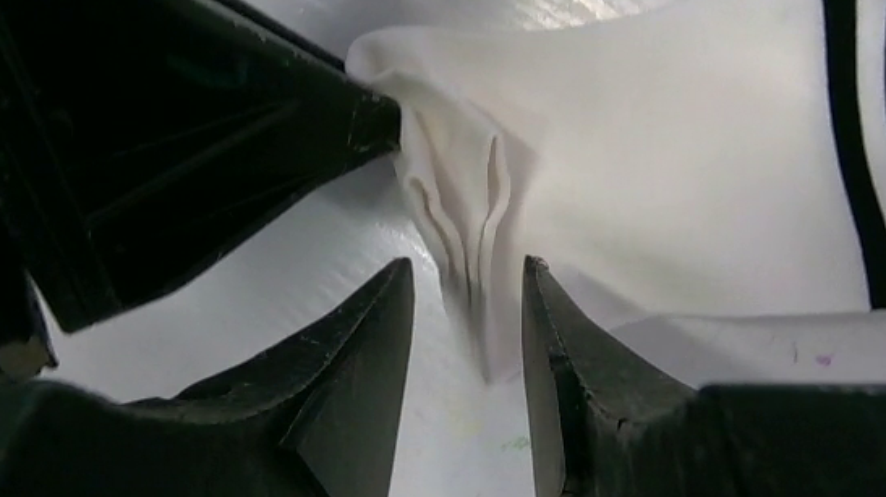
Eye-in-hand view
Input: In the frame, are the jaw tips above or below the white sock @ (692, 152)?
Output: In the frame, the jaw tips are below the white sock @ (692, 152).
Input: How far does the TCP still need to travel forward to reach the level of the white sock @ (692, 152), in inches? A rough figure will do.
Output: Looks like 1 inch.
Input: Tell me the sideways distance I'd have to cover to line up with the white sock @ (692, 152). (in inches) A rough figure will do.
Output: Looks like 2 inches to the right.
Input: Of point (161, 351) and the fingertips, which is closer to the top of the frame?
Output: The fingertips are nearer the top of the frame than point (161, 351).
